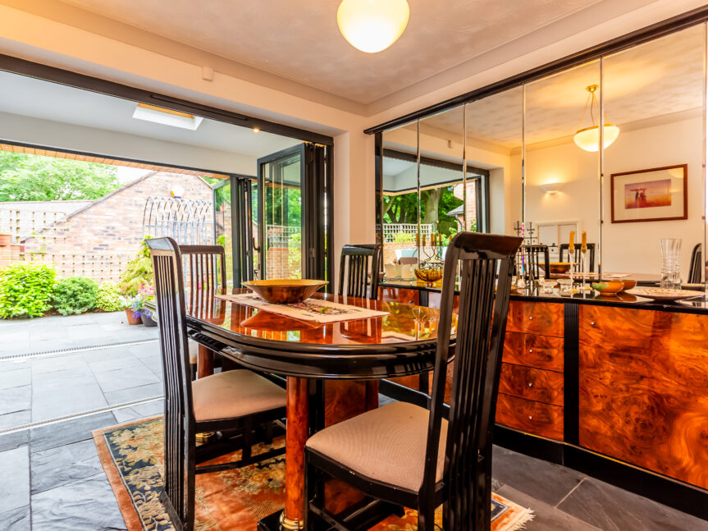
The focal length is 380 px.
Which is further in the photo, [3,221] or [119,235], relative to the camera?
[119,235]

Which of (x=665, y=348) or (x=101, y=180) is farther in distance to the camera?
(x=101, y=180)

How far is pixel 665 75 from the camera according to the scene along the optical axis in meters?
2.03

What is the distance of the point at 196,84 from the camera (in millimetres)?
2719

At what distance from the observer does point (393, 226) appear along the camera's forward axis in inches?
143

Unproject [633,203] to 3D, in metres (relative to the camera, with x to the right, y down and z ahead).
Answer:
(1.53, -0.34, 2.12)

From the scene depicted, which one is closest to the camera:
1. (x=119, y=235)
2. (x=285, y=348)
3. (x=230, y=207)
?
(x=285, y=348)

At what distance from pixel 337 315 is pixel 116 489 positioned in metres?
1.26

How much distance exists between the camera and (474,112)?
287cm

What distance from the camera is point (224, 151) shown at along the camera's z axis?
512cm

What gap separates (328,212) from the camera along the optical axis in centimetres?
385

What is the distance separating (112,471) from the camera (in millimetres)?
1747

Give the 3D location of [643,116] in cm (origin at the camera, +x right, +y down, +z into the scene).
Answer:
(154, -80, 207)

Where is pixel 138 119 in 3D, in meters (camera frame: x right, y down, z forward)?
(-2.29, -1.54, 3.88)

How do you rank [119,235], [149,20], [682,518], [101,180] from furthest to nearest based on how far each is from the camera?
1. [101,180]
2. [119,235]
3. [149,20]
4. [682,518]

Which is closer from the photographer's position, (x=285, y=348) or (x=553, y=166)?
(x=285, y=348)

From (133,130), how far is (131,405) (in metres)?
3.20

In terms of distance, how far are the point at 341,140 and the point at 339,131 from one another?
0.11 m

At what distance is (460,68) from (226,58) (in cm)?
183

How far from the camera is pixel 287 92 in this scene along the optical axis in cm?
325

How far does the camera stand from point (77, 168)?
946 centimetres

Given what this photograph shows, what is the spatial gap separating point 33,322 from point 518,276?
686 cm

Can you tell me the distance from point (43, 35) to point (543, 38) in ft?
10.1
